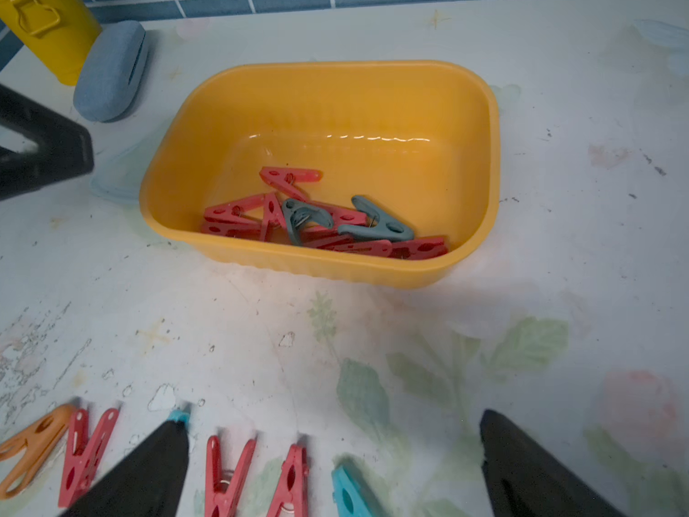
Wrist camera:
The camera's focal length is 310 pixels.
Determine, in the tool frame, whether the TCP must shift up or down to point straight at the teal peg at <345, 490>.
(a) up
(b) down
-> (b)
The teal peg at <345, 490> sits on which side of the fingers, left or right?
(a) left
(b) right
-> (b)
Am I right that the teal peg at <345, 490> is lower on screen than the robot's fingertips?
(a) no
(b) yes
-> (b)
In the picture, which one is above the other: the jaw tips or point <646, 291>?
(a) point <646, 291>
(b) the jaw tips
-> (a)
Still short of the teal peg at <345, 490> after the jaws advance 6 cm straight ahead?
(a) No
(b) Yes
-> (a)
